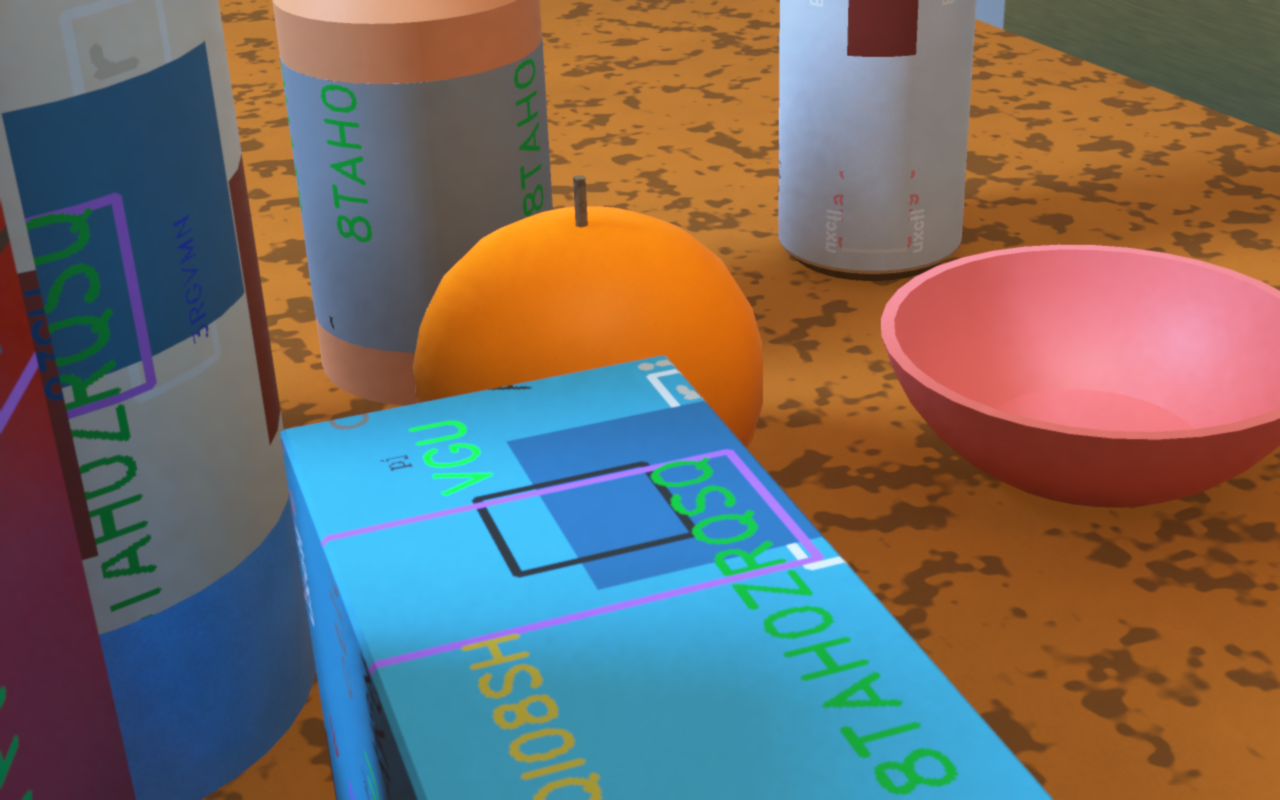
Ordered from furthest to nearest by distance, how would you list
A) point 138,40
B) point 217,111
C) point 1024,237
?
point 1024,237 → point 217,111 → point 138,40

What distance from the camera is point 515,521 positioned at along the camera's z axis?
226mm

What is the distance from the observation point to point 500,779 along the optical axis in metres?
0.18

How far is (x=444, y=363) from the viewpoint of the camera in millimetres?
332

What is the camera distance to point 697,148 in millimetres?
577

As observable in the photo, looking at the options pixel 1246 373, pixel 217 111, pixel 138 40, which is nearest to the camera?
pixel 138 40

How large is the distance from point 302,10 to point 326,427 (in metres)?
0.16

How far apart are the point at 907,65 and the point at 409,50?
0.14 metres

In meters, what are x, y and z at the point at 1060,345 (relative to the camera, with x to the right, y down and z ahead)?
(0.103, -0.013, 0.411)

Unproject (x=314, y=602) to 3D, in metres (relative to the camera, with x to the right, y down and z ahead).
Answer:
(-0.048, 0.030, 0.251)

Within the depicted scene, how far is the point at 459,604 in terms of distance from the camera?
20.9 cm

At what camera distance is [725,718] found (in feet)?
0.62

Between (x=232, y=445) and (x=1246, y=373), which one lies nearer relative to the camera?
(x=232, y=445)

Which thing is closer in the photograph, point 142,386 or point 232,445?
point 142,386

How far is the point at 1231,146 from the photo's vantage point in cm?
56.1

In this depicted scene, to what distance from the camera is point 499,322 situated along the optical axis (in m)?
0.33

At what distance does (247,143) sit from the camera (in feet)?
1.96

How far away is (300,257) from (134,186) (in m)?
0.26

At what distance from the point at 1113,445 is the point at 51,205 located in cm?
20.2

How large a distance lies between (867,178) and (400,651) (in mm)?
286

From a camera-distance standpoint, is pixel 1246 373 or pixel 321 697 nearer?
pixel 321 697

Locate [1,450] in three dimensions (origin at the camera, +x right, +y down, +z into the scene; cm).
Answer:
(-6.6, 0.5, 17.3)

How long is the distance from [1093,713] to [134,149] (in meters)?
0.19
